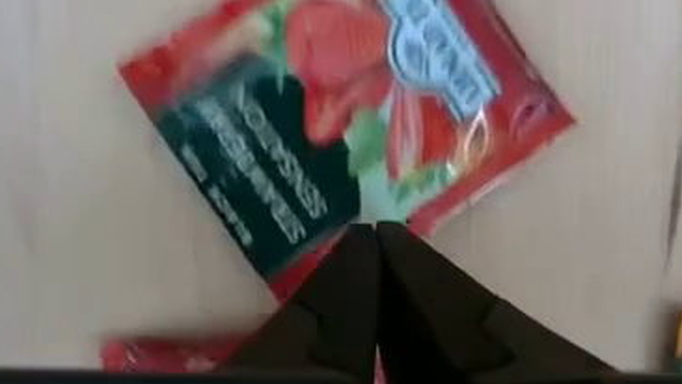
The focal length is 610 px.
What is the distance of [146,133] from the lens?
4.93 inches

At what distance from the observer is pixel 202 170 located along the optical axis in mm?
124

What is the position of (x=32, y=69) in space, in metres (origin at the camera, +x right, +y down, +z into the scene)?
(-0.064, -0.025, 0.121)

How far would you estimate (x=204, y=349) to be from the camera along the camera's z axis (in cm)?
13.1

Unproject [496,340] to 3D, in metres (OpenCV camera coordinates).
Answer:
(0.017, 0.016, 0.067)

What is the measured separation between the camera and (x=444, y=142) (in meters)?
0.13

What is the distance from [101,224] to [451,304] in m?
0.08

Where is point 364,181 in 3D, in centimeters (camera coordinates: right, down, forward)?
(0.5, -0.2, 12.8)

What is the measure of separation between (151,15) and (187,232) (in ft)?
0.15

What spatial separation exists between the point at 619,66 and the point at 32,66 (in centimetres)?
12.9

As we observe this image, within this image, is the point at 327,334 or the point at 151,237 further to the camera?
the point at 151,237

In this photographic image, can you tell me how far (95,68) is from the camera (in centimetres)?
12.3

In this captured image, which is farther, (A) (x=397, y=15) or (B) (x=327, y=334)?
(A) (x=397, y=15)

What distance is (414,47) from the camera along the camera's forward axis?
127 mm

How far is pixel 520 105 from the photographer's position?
0.13 metres

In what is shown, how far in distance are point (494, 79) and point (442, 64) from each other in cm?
1.2

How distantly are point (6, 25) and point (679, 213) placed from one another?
155 millimetres

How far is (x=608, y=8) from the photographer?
0.449ft

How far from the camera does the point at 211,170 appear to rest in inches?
4.88

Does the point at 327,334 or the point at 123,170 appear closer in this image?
the point at 327,334

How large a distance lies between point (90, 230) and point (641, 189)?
0.12m
